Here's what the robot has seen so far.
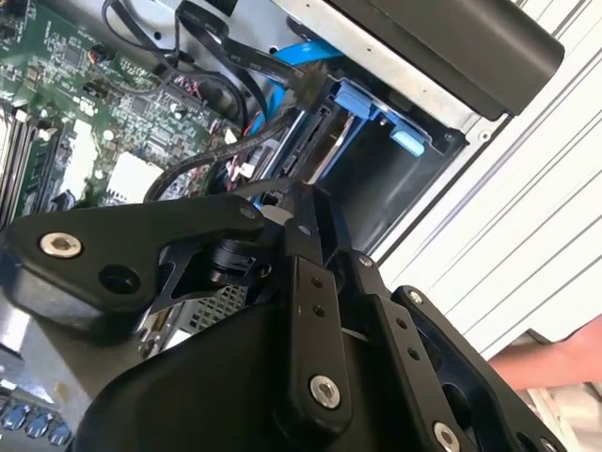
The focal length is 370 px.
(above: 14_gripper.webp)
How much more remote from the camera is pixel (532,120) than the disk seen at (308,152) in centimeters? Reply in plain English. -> It's 11.5 cm deeper.
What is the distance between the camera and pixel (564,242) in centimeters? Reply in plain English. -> About 35.6 cm from the camera.
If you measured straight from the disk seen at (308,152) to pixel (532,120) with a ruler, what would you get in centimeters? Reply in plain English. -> About 22.8 cm apart.
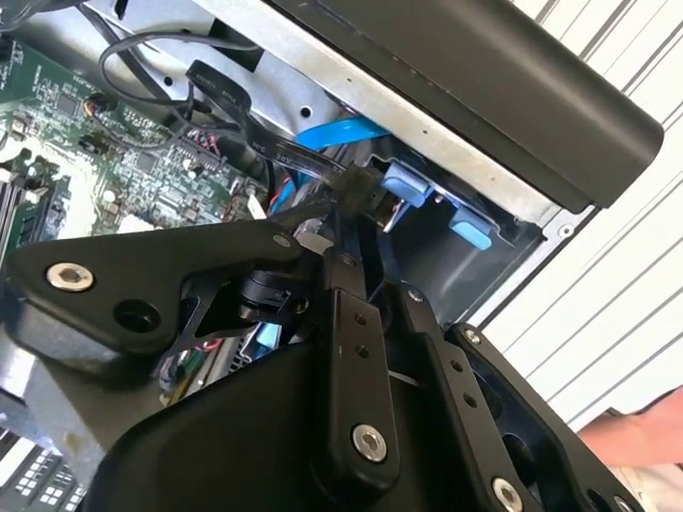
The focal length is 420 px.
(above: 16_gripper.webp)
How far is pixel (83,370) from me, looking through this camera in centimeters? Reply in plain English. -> About 6.6 cm from the camera.
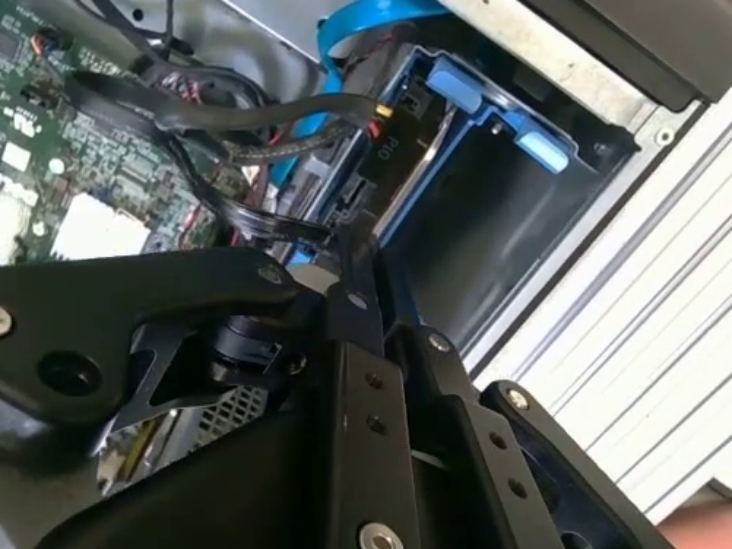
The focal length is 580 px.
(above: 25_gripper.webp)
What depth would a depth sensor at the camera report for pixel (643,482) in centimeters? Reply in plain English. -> 41.2 cm or so.
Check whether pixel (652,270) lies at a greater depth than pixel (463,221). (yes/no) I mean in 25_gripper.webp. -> yes
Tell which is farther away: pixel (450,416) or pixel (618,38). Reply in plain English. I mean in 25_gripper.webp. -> Pixel (618,38), I'd say.
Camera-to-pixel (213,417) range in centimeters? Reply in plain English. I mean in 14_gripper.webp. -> Around 6.0 cm.
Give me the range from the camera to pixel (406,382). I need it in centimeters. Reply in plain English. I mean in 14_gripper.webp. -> Roughly 7.5 cm from the viewpoint.
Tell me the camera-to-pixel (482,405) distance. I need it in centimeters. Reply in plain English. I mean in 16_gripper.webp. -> The depth is 8.5 cm.
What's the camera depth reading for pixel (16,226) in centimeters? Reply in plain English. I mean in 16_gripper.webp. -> Approximately 29.9 cm.
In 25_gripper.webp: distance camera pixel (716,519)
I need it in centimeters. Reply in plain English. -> I'd estimate 58.0 cm.
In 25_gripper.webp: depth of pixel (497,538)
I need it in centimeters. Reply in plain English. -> About 7.5 cm from the camera.
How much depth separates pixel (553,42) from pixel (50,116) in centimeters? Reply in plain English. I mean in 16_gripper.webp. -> Approximately 16.0 cm.
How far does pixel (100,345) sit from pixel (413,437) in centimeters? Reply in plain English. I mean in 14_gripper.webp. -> Just about 5.9 cm.
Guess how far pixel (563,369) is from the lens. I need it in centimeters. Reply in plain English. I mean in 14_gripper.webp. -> Around 56.7 cm.
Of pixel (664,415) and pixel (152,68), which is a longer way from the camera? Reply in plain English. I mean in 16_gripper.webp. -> It's pixel (664,415).
